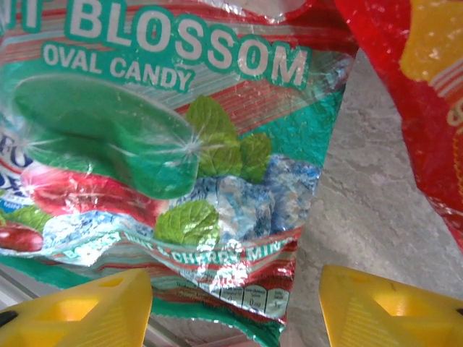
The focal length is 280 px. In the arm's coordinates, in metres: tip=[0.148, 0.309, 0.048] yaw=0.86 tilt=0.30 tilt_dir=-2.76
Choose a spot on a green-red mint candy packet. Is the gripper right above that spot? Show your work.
Green-red mint candy packet: pixel (166, 144)
Spot straight below the gripper: (237, 276)
Gap right in the image ≈ -0.015 m
Gap up in the image ≈ 0.046 m
Image right, in the arm's axes = (cos(yaw), sin(yaw)) = (cos(0.86), sin(0.86)) = (0.652, 0.758)
Image up, in the arm's axes = (-sin(yaw), cos(yaw)) = (-0.758, 0.652)
Move = gap right × image right + gap up × image up = -0.015 × (0.652, 0.758) + 0.046 × (-0.758, 0.652) = (-0.045, 0.019) m
New position = tip + move = (0.148, 0.309) + (-0.045, 0.019) = (0.103, 0.328) m
Distance to move = √((-0.045)² + 0.019²) = 0.049 m
Lined up (within 0.02 m)? 0.049 ≥ 0.02, so no
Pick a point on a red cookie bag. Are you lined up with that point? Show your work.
Red cookie bag: pixel (412, 87)
Spot straight below the gripper: (237, 276)
Gap right in the image ≈ 0.040 m
Gap up in the image ≈ 0.061 m
Image right, in the arm's axes = (cos(yaw), sin(yaw)) = (cos(0.86), sin(0.86)) = (0.652, 0.758)
Image up, in the arm's axes = (-sin(yaw), cos(yaw)) = (-0.758, 0.652)
Move = gap right × image right + gap up × image up = 0.040 × (0.652, 0.758) + 0.061 × (-0.758, 0.652) = (-0.020, 0.070) m
New position = tip + move = (0.148, 0.309) + (-0.020, 0.070) = (0.128, 0.379) m
Distance to move = √((-0.020)² + 0.070²) = 0.073 m
Lined up (within 0.02 m)? 0.073 ≥ 0.02, so no
